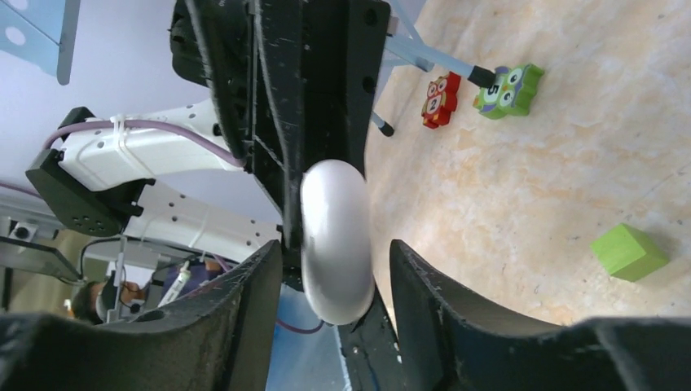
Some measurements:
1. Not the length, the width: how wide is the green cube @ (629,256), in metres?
0.03 m
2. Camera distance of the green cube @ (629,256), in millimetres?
214 mm
